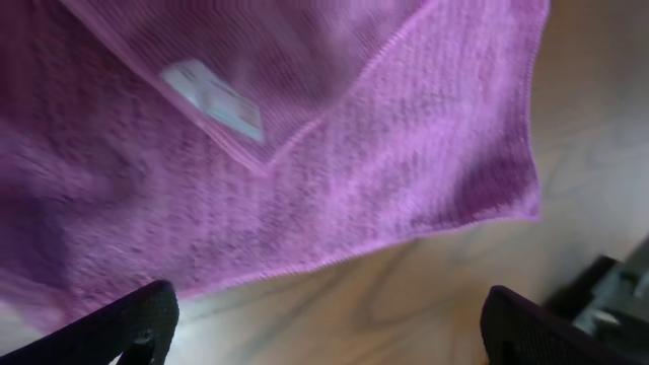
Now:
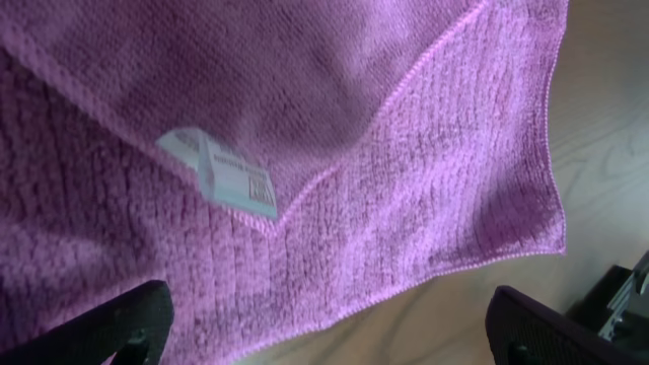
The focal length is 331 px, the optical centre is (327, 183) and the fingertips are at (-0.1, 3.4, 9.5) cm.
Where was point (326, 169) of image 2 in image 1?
[313, 120]
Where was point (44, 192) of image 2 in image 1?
[67, 112]
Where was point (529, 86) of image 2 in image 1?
[513, 66]
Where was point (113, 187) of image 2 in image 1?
[123, 115]
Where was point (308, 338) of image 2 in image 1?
[294, 280]
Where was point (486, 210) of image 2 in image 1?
[468, 181]
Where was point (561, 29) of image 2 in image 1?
[543, 12]
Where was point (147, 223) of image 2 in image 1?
[151, 151]
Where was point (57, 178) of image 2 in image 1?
[78, 101]
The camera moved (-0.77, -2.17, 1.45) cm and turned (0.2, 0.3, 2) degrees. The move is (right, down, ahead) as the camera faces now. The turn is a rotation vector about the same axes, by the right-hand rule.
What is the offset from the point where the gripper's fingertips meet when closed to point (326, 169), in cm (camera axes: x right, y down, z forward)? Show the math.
Same point in image 1: (313, 120)
Lens distortion: small
Corrected for the turn = (313, 120) rotated by (-0.2, -0.3, -2) degrees = (309, 122)
Shift in y = 122 - 169 = -47 px
Pixels from centre = 122 - 183 = -61 px
Depth = (focal length * move down - pixels from centre * move ahead) / shift = (331 * (-2.17) - (-61) * 1.45) / (-47) = (-718.27 - (-88.45)) / (-47) = -629.82 / (-47) = 13.4 cm
Right of the camera = (x - centre x) * depth / focal length = (326 - 327) * 13.4 / 331 = 0.0 cm
Down from the camera = (y - centre y) * depth / focal length = (169 - 183) * 13.4 / 331 = -0.6 cm
From the fingertips = (right, down, depth) - fingertips = (0.0, -0.6, 13.4) - (-0.1, 3.4, 9.5) = (0.1, -4.0, 3.9) cm
Between the fingers? no
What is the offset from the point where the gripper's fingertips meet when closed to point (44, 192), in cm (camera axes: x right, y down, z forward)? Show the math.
Same point in image 1: (67, 112)
Lens distortion: small
Corrected for the turn = (67, 112) rotated by (-0.2, -0.3, -2) degrees = (62, 122)
Shift in y = 122 - 192 = -70 px
Pixels from centre = 122 - 183 = -61 px
Depth = (focal length * move down - pixels from centre * move ahead) / shift = (331 * (-2.17) - (-61) * 1.45) / (-70) = (-718.27 - (-88.45)) / (-70) = -629.82 / (-70) = 9.0 cm
Right of the camera = (x - centre x) * depth / focal length = (44 - 327) * 9.0 / 331 = -7.7 cm
Down from the camera = (y - centre y) * depth / focal length = (192 - 183) * 9.0 / 331 = 0.2 cm
From the fingertips = (right, down, depth) - fingertips = (-7.7, 0.2, 9.0) - (-0.1, 3.4, 9.5) = (-7.6, -3.2, -0.5) cm
Between the fingers? no
